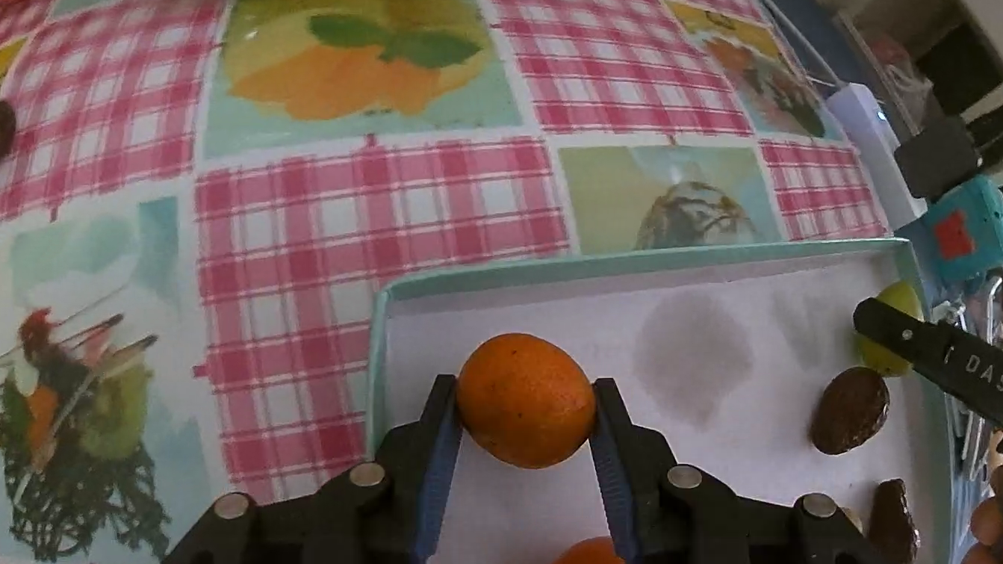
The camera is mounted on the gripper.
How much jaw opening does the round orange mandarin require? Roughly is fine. Something like 3 cm.
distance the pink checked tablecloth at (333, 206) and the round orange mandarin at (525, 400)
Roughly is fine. They're about 8 cm apart.
